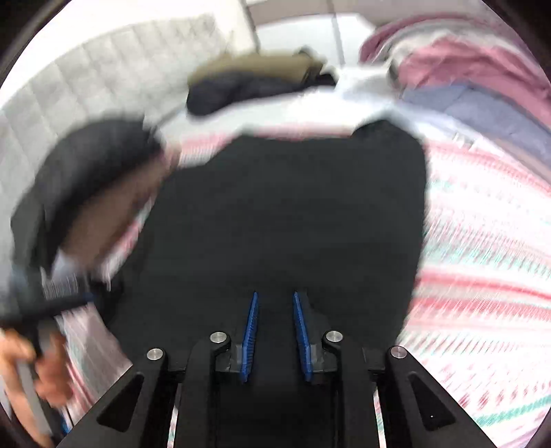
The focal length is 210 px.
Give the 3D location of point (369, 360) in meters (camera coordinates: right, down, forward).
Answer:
(0.036, 0.047, 0.066)

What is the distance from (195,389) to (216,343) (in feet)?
0.080

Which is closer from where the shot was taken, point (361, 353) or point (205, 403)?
point (205, 403)

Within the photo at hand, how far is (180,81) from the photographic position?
0.724 metres

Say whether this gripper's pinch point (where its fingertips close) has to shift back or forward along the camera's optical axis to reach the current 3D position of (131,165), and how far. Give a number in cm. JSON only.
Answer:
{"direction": "forward", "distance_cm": 18.9}

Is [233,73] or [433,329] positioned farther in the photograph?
[233,73]

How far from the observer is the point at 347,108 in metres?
0.444

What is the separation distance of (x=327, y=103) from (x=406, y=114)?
0.221 metres

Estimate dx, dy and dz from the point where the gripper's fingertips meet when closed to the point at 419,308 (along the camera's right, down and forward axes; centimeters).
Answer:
(13.1, 2.7, 2.8)

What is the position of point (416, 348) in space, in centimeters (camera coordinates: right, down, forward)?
(12.1, 9.5, 13.7)

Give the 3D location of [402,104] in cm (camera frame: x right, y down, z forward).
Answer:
(28.2, -30.2, 34.2)

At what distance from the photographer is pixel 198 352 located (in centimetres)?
6.8

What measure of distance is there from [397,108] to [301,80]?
1.096 ft

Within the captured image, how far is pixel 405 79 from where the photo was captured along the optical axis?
28.6cm

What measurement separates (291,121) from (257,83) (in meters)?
0.285

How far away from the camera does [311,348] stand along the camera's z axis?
0.244ft

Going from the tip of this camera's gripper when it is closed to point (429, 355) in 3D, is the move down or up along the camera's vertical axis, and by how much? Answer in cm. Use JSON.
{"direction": "down", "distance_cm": 6.5}

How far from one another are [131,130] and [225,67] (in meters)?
0.526

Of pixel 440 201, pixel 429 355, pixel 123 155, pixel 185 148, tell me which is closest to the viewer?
pixel 429 355

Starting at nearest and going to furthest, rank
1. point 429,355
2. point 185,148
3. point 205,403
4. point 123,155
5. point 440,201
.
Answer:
1. point 205,403
2. point 429,355
3. point 440,201
4. point 123,155
5. point 185,148

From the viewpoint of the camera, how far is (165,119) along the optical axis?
731mm

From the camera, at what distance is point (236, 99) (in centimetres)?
60.0

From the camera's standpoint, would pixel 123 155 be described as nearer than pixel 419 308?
No

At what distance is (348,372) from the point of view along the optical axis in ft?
0.189

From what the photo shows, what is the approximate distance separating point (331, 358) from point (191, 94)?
2.912 feet

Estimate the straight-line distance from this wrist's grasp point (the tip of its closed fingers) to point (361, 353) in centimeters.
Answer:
7.0

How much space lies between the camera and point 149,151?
343 millimetres
